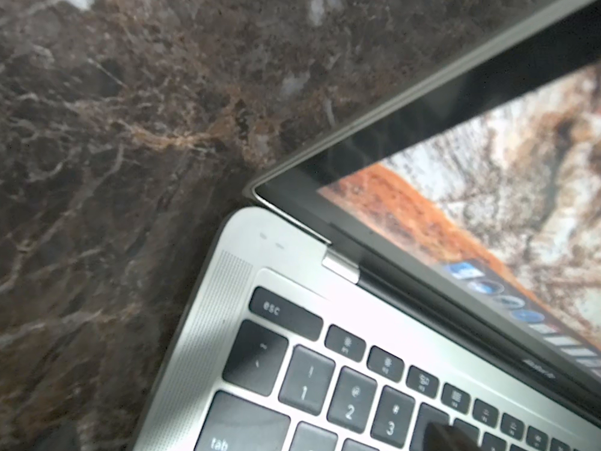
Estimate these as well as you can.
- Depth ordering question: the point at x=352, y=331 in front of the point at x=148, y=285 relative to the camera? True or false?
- False.
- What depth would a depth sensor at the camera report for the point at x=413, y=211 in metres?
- 0.096 m.
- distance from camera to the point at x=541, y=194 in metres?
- 0.082 m.
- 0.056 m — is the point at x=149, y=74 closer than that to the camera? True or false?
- False.
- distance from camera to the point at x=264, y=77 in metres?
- 0.125 m.
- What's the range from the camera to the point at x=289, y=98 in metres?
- 0.130 m.
